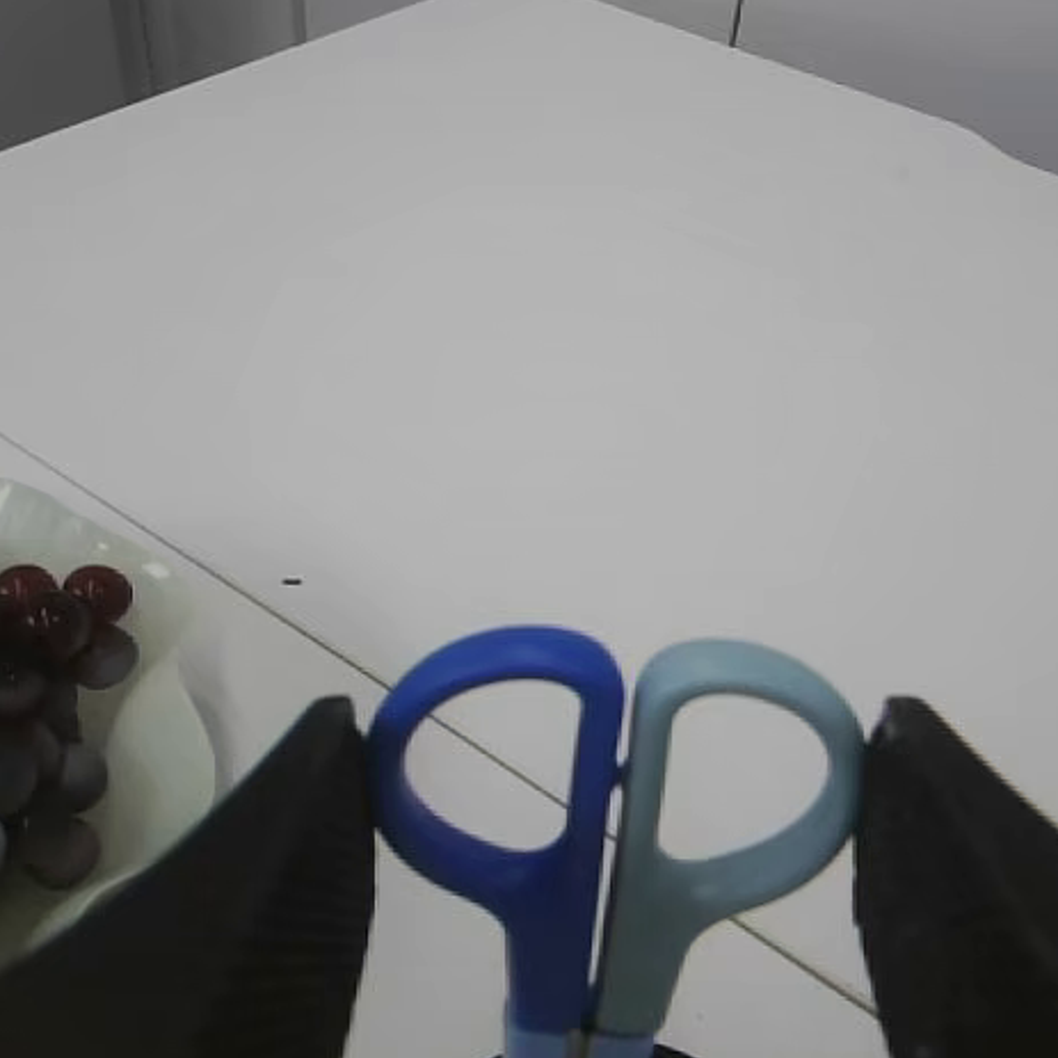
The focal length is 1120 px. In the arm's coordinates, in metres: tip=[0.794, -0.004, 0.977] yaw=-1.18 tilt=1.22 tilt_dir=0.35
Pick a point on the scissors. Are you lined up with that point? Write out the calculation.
Scissors: at (574, 1031)
Where the gripper would land, going straight down: (611, 727)
Gap right in the picture ≈ 0.000 m
Gap up in the picture ≈ -0.018 m
Picture right, in the arm's axes = (cos(yaw), sin(yaw)) = (cos(-1.18), sin(-1.18)) = (0.381, -0.925)
Picture up, in the arm's axes = (-sin(yaw), cos(yaw)) = (0.925, 0.381)
Move = gap right × picture right + gap up × picture up = 0.000 × (0.381, -0.925) + (-0.018) × (0.925, 0.381) = (-0.017, -0.007) m
Goal = tip + move = (0.794, -0.004) + (-0.017, -0.007) = (0.777, -0.011) m
Distance to move = √((-0.017)² + (-0.007)²) = 0.018 m
Lined up (within 0.02 m)? 0.018 < 0.02, so yes
